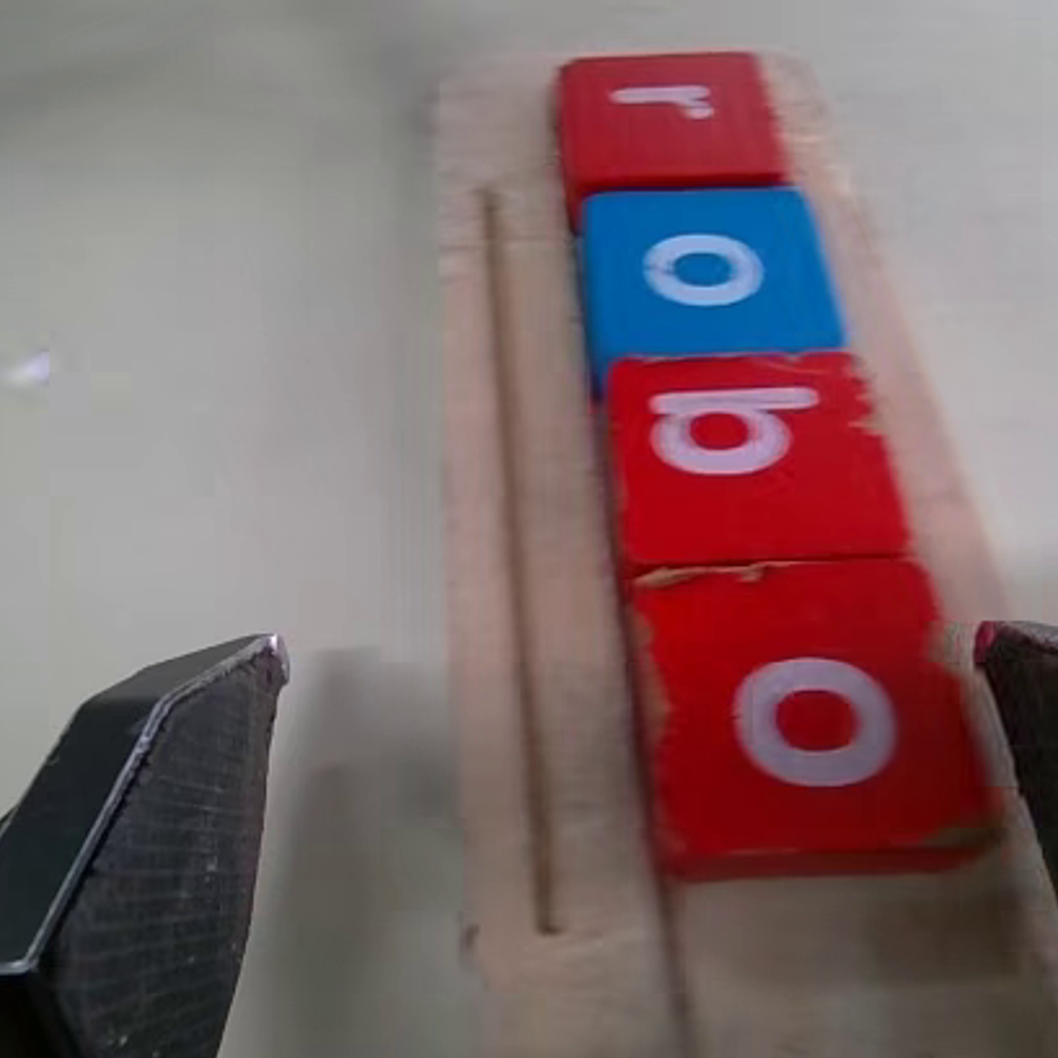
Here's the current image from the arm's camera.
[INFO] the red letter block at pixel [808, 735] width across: 3.1 centimeters
